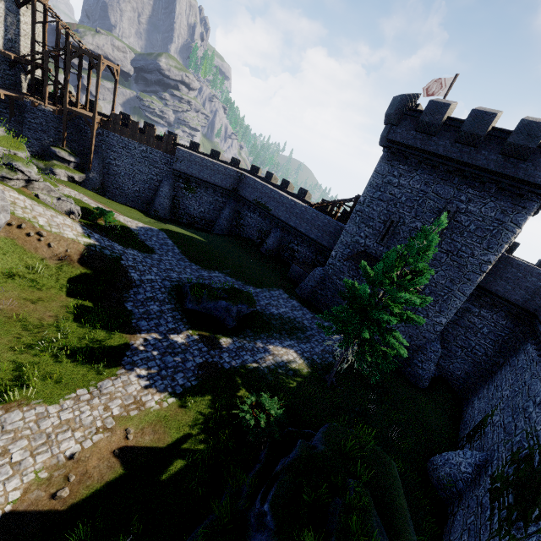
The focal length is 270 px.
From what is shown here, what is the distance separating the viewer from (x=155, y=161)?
33156mm

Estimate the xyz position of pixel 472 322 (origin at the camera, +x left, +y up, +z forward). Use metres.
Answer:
(-14.92, -3.85, 20.02)

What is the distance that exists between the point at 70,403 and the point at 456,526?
51.6 ft

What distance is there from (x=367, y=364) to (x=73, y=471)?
1250 cm

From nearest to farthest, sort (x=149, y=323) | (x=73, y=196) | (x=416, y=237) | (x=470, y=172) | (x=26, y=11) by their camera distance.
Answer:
1. (x=416, y=237)
2. (x=149, y=323)
3. (x=470, y=172)
4. (x=73, y=196)
5. (x=26, y=11)

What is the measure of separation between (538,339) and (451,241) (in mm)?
7065

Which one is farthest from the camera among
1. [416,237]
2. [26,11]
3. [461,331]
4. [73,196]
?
[26,11]

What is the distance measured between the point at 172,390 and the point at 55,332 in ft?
19.4

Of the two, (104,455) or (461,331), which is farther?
(461,331)

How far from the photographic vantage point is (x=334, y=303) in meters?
23.5

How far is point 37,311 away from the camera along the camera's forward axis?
1252 centimetres

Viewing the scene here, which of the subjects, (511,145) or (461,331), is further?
(461,331)

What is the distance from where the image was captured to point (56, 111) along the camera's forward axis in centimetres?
2928

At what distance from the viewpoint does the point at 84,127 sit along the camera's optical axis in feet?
103

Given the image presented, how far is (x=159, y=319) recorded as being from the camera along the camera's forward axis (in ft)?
50.0

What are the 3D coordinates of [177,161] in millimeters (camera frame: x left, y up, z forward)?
(11309, 13254, 32750)

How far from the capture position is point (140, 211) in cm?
3353

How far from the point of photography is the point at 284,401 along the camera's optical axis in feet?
44.2

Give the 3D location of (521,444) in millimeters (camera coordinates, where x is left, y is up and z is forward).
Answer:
(-9866, -6838, 10648)

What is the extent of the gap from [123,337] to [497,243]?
2190cm

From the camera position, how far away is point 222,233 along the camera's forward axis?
116 feet

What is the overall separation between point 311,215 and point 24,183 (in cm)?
2257
